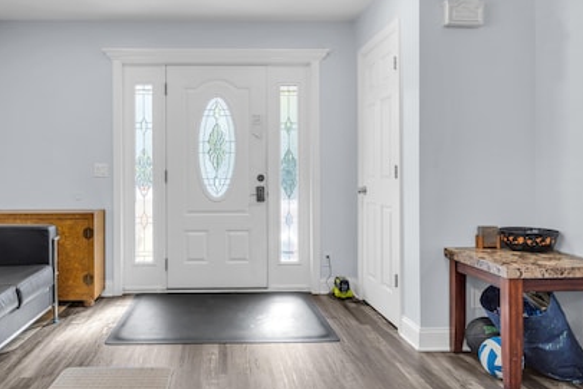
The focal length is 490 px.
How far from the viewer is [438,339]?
3.24 metres

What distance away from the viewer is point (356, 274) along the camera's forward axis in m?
4.59

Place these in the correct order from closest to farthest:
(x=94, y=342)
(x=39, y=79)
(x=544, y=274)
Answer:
1. (x=544, y=274)
2. (x=94, y=342)
3. (x=39, y=79)

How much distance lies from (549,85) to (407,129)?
85cm

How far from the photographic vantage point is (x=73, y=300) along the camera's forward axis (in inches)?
153

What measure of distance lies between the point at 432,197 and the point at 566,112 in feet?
2.87

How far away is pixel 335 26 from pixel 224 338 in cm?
294

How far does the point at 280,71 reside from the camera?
4.52 metres

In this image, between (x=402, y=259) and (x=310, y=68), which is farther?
(x=310, y=68)

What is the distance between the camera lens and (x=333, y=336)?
11.2 ft

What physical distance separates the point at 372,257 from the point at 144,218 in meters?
2.06

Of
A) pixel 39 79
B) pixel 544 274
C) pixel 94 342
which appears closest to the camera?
pixel 544 274

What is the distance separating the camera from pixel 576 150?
9.78 feet

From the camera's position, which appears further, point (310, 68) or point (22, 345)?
point (310, 68)

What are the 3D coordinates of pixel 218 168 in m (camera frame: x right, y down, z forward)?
(-0.68, -0.24, 4.46)

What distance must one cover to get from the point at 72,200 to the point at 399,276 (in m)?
2.85

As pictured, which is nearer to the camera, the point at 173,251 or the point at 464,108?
the point at 464,108

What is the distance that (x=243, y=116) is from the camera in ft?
14.7

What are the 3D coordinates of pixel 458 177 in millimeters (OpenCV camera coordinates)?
(1040, -114, 3255)

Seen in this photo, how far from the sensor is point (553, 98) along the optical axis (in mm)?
3163

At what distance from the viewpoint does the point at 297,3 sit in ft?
13.0

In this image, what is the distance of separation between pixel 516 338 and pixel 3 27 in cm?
456

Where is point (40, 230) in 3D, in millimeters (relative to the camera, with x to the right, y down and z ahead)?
(-1771, 256, 3242)
